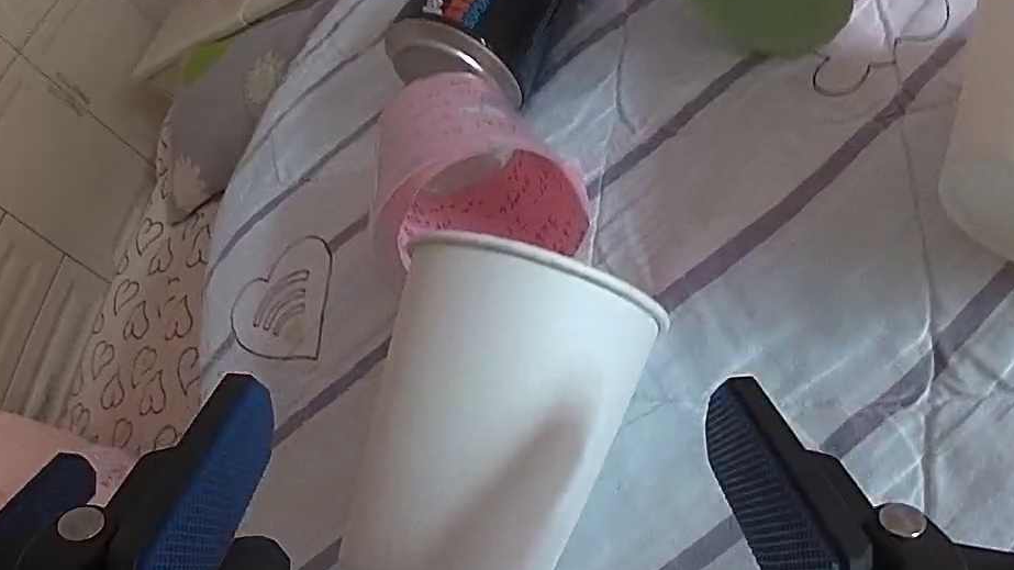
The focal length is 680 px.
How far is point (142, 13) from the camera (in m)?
1.899
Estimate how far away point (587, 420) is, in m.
0.153
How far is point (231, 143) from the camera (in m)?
1.208
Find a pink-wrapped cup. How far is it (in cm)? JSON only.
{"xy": [458, 164], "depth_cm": 20.1}
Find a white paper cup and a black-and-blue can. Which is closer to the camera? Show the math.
White paper cup: at (520, 351), depth ≈ 15.0 cm
Black-and-blue can: at (489, 10), depth ≈ 25.8 cm
Depths: 15.0 < 25.8
Closer: white paper cup
